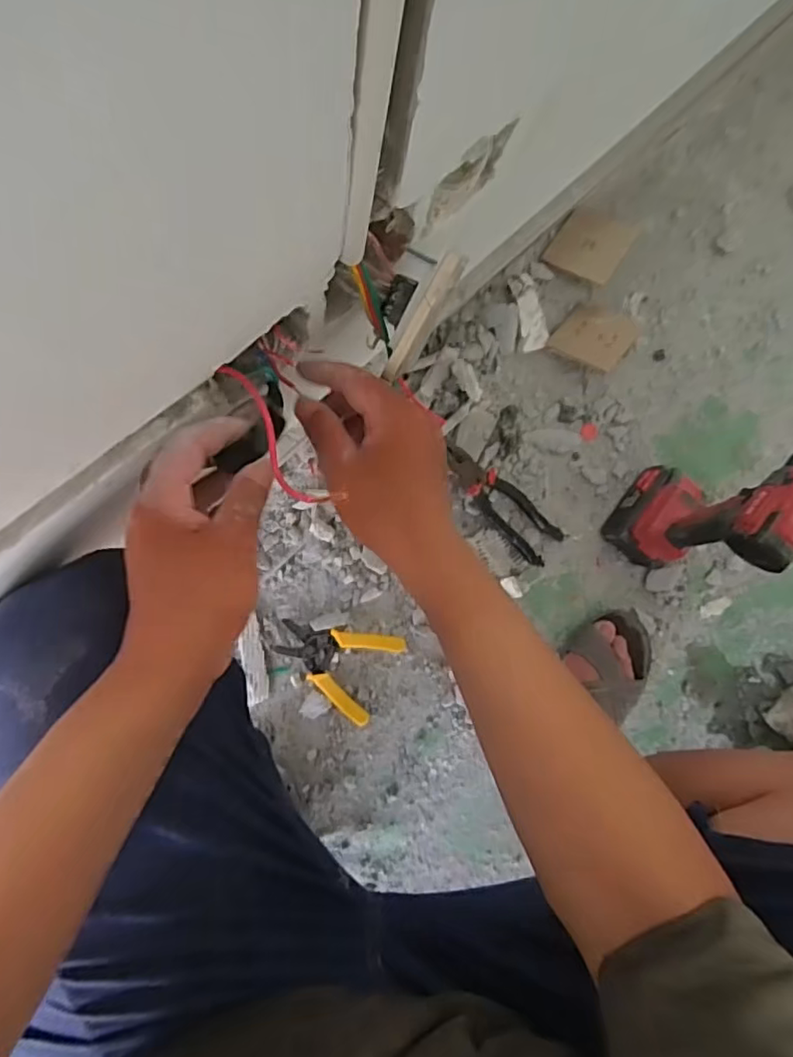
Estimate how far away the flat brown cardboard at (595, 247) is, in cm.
72.7
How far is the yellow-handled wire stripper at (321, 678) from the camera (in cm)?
69.9
